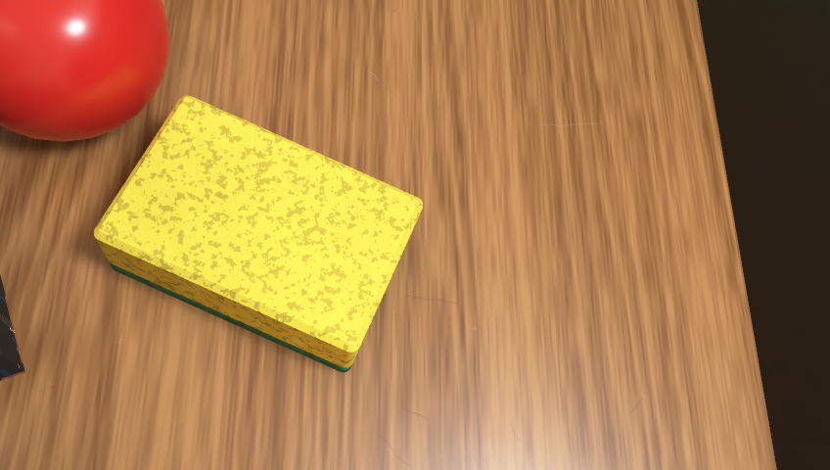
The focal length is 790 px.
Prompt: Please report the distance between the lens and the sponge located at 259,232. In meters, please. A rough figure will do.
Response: 0.24 meters.

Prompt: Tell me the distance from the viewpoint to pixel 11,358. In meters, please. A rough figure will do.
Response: 0.23 meters.

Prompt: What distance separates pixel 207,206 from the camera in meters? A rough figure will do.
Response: 0.24 meters.

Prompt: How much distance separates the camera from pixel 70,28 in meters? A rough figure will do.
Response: 0.23 meters.

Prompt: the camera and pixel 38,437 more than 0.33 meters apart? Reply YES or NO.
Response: NO.

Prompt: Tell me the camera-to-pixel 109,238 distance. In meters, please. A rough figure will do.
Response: 0.23 meters.

